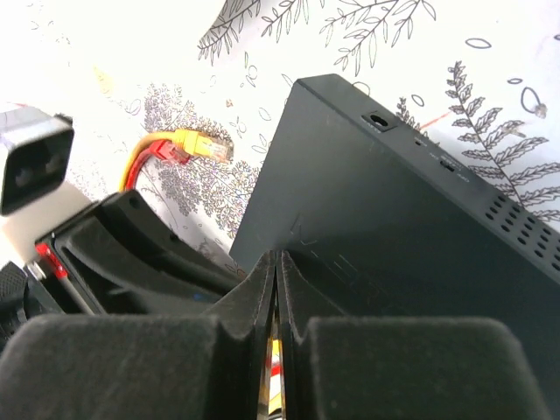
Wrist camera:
Input: Farther one, the spot at pixel (412,114) or the spot at pixel (542,38)?
Output: the spot at pixel (412,114)
Input: Farther one, the spot at pixel (444,65) or the spot at pixel (147,176)?
Output: the spot at pixel (147,176)
Input: Farther one, the spot at pixel (418,132) or the spot at pixel (221,126)?
Output: the spot at pixel (221,126)
Input: Could you work out the distance between the spot at pixel (444,65) and the spot at pixel (412,114)? Use millimeters.
Output: 18 millimetres
Input: How far does the camera sit from the spot at pixel (527,127)? Use millimeters.
Output: 98 millimetres
